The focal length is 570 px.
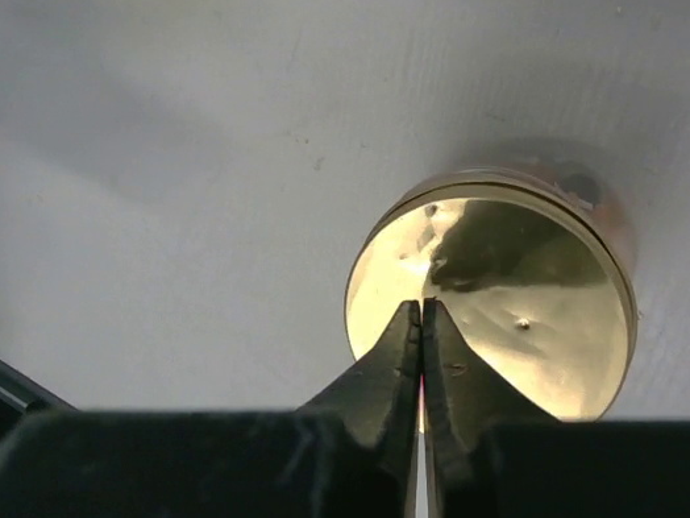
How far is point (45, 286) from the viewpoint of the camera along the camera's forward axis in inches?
15.97

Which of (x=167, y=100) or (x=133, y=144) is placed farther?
(x=133, y=144)

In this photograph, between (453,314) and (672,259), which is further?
(672,259)

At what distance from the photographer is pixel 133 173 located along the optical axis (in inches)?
13.03

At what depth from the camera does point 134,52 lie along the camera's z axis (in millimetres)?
305

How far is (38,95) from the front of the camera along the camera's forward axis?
35.5 centimetres

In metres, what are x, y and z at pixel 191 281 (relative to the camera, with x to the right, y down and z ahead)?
(-0.083, 0.012, 0.331)

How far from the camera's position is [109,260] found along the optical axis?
36.3cm

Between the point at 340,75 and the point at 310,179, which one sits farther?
the point at 310,179

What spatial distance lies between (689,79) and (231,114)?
0.662 ft

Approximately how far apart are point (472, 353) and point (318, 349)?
197 mm

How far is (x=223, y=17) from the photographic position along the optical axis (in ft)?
0.888

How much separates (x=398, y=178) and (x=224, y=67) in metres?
0.103

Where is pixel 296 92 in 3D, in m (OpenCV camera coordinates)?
(-0.021, -0.075, 0.260)

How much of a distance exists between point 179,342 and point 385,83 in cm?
20.1

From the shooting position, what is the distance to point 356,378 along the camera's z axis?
94 mm

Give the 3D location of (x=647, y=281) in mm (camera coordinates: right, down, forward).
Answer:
(113, 9, 199)

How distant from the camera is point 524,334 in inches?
5.99

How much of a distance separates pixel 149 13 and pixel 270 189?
10.7 centimetres

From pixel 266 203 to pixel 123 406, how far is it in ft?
0.650

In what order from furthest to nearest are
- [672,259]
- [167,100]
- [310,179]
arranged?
[167,100]
[310,179]
[672,259]

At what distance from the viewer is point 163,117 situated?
30.7 centimetres

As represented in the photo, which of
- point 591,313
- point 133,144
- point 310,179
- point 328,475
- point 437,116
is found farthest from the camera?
point 133,144
